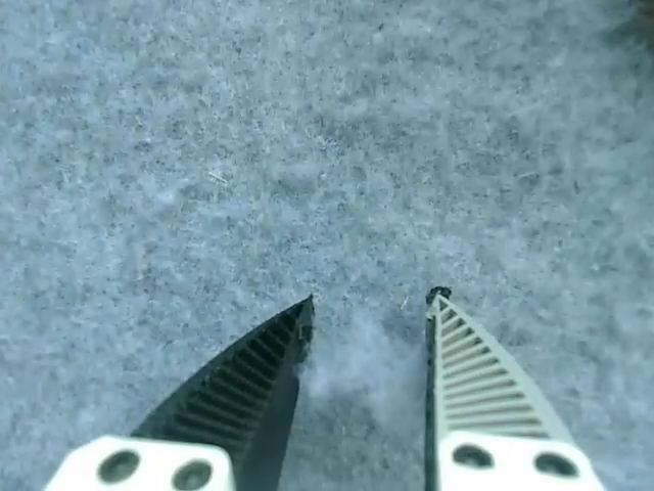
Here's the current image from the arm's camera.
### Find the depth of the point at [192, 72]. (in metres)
0.141m

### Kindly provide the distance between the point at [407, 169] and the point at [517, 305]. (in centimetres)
4.8cm

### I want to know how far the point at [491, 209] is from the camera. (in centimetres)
12.8cm

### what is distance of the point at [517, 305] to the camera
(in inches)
5.0in

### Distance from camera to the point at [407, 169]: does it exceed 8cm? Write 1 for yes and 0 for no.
1

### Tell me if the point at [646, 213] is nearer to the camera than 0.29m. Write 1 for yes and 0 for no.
1

